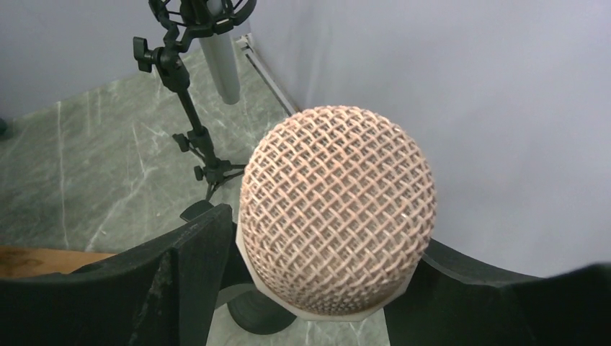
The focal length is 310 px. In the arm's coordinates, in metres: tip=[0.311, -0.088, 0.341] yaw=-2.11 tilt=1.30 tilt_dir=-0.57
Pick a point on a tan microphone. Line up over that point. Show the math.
Tan microphone: pixel (338, 205)
Going straight down, the gripper lands at: (299, 210)
Offset right in the image ≈ 0.007 m
Offset up in the image ≈ -0.020 m
Image right, in the arm's axes = (cos(yaw), sin(yaw)) = (cos(-2.11), sin(-2.11)) = (-0.513, -0.858)
Image up, in the arm's axes = (-sin(yaw), cos(yaw)) = (0.858, -0.513)
Move = offset right · image right + offset up · image up = 0.007 · (-0.513, -0.858) + (-0.020) · (0.858, -0.513) = (-0.021, 0.004) m
Target = tip + move = (0.311, -0.088) + (-0.021, 0.004) = (0.290, -0.084) m
Length of the move = √((-0.021)² + 0.004²) = 0.021 m
Lined up already (within 0.02 m)? 0.021 ≥ 0.02, so no
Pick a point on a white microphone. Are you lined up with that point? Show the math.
White microphone: pixel (217, 46)
Going straight down, the gripper lands at: (299, 210)
Offset right in the image ≈ -0.081 m
Offset up in the image ≈ 0.200 m
Image right, in the arm's axes = (cos(yaw), sin(yaw)) = (cos(-2.11), sin(-2.11)) = (-0.513, -0.858)
Image up, in the arm's axes = (-sin(yaw), cos(yaw)) = (0.858, -0.513)
Move = offset right · image right + offset up · image up = -0.081 · (-0.513, -0.858) + 0.200 · (0.858, -0.513) = (0.213, -0.033) m
Target = tip + move = (0.311, -0.088) + (0.213, -0.033) = (0.524, -0.121) m
Length of the move = √(0.213² + (-0.033)²) = 0.216 m
Lined up (within 0.02 m)? 0.216 ≥ 0.02, so no
